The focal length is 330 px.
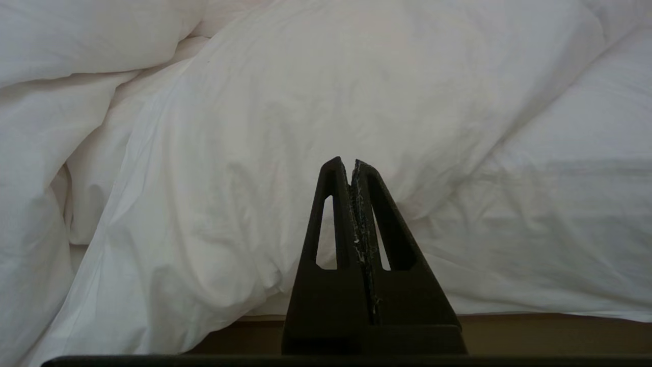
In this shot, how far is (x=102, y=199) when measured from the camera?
1.011ft

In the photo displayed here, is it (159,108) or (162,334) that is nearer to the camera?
(162,334)

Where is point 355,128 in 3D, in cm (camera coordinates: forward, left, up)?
(29.2, -2.4, 5.1)

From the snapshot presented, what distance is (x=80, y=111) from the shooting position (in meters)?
0.307

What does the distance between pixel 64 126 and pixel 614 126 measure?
1.798 feet

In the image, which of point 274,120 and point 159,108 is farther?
point 159,108

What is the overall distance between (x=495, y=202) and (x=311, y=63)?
9.27 inches

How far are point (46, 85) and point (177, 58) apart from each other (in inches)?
7.66

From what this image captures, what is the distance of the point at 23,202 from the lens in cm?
24.7

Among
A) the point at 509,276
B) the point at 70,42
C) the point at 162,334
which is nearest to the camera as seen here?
the point at 162,334

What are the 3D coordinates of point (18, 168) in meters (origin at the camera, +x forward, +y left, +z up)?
(0.250, 0.237, 0.014)

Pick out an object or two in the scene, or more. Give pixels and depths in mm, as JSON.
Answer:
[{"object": "duvet", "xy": [305, 102], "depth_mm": 300}]

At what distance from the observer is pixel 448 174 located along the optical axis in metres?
0.309

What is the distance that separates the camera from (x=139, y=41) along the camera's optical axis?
0.382 meters

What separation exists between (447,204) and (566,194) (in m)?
0.120

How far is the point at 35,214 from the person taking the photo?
0.836 feet

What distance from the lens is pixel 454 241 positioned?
14.11 inches

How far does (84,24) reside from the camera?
12.70 inches
